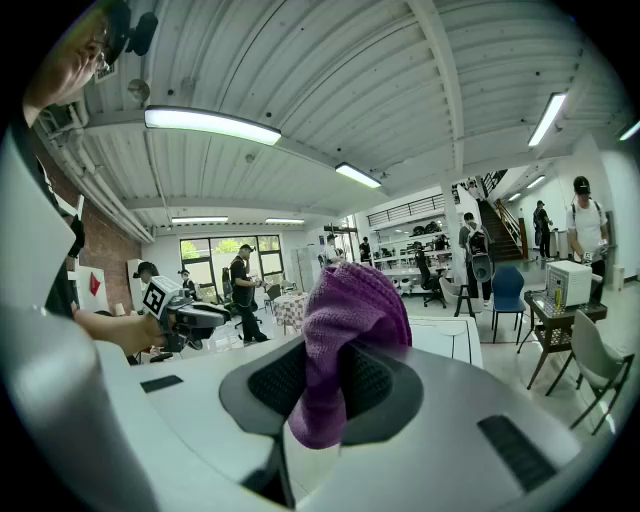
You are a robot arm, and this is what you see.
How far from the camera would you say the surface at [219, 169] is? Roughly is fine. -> approx. 2.4 meters
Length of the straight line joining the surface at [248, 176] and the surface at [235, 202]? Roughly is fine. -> approx. 1.2 meters
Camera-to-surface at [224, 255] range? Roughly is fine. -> approx. 5.7 meters
